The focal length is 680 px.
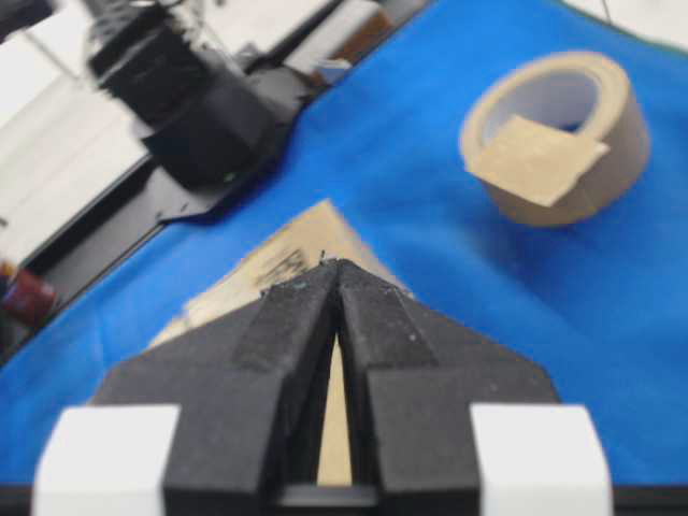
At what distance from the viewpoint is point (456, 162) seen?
501 mm

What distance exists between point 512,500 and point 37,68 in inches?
123.77

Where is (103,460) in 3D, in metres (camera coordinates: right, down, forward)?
(-0.021, 0.019, 0.064)

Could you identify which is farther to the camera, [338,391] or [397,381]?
[338,391]

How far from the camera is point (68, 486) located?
6.2 cm

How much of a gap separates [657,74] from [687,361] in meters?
0.210

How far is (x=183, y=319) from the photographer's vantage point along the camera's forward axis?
1.300ft

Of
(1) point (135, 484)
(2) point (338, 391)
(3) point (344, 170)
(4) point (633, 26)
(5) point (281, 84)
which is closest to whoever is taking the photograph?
(1) point (135, 484)

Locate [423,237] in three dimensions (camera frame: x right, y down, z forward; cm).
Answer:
(6.3, -1.1, 47.3)

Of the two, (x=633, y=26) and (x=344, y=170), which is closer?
(x=633, y=26)

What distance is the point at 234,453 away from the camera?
6.4cm

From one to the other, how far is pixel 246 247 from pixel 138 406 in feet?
1.750

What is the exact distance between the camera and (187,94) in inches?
25.60

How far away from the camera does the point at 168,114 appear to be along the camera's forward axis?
2.131ft

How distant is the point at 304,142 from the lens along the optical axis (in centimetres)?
64.7

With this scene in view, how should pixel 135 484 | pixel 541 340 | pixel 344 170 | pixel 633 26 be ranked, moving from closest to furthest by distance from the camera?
pixel 135 484 < pixel 541 340 < pixel 633 26 < pixel 344 170

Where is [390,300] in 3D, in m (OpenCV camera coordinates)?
(0.010, 0.008, 0.114)

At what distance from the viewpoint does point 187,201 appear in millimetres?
696

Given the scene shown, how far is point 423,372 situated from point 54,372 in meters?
0.672

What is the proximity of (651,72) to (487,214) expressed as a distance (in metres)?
0.140

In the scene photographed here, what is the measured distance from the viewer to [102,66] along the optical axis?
63.2cm

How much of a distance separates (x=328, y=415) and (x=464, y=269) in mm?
176
